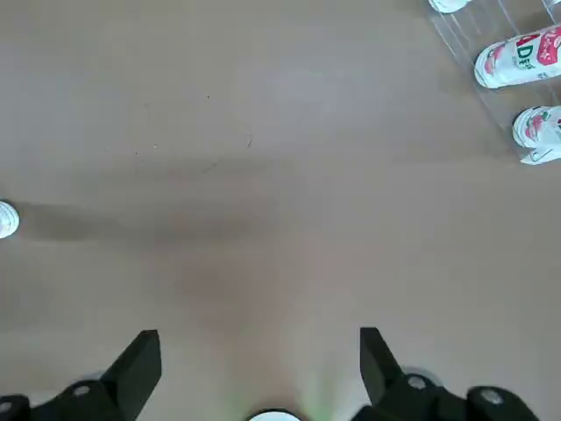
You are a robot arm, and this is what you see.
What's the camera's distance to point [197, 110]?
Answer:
About 55.1 cm
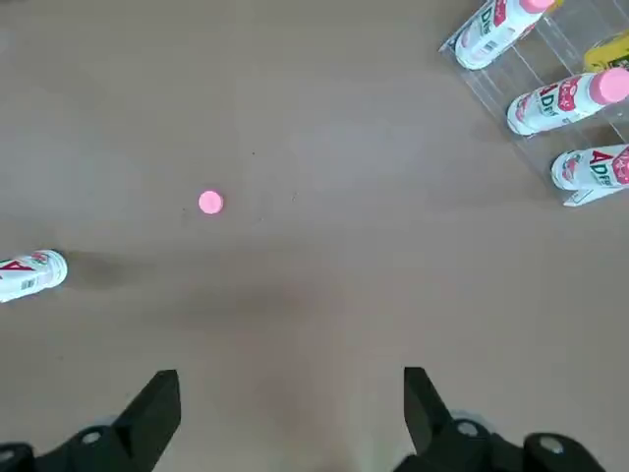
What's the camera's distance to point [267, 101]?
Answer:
About 63.2 cm
